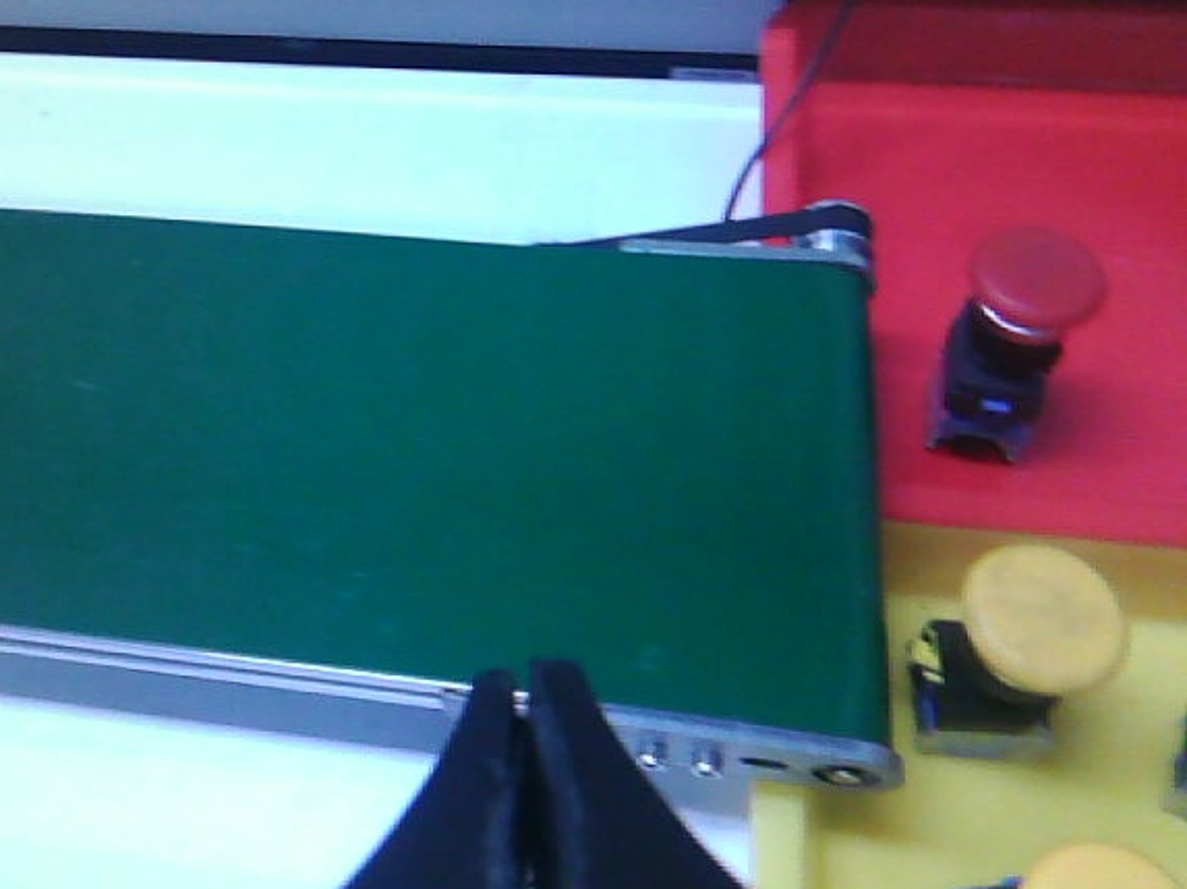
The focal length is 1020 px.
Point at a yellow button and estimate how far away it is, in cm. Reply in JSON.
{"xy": [1043, 616], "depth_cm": 24.9}
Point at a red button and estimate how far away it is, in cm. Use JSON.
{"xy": [1036, 276], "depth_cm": 30.1}
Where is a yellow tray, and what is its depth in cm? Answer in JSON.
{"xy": [858, 867], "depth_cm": 29.5}
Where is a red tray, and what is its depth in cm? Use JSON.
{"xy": [968, 119], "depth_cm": 44.0}
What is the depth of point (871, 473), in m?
0.285
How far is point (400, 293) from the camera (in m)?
0.325
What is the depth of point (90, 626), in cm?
27.2
